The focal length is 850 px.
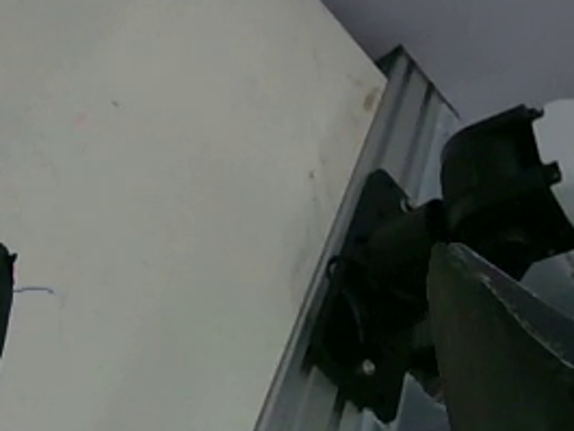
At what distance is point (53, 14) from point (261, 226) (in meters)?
0.18

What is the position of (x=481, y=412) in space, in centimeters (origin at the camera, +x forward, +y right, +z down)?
(11.8, 2.6, 2.6)

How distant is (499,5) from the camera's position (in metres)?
0.74

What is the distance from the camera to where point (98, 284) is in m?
0.41

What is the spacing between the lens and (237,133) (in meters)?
0.55

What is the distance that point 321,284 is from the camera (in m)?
0.54

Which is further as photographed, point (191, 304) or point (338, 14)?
point (338, 14)

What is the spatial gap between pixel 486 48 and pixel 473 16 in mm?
34

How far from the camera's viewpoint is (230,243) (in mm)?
493

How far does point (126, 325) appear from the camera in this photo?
1.341ft

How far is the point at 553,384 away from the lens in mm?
91

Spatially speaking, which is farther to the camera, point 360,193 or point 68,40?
point 360,193

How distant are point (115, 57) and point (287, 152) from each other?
14.5 centimetres

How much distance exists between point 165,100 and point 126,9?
0.214 feet

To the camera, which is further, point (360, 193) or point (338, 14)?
point (338, 14)

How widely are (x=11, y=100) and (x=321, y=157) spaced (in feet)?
0.84

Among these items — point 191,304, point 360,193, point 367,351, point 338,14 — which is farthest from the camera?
point 338,14

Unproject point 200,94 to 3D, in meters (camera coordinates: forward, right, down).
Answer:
(0.535, -0.055, -0.078)

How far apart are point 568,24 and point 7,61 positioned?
51.1 cm

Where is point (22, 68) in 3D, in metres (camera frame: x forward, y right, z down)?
(0.430, -0.137, -0.076)

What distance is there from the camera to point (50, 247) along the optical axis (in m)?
0.40

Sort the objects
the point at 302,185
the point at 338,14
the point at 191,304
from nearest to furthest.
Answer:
the point at 191,304 < the point at 302,185 < the point at 338,14

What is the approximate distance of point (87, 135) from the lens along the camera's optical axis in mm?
443
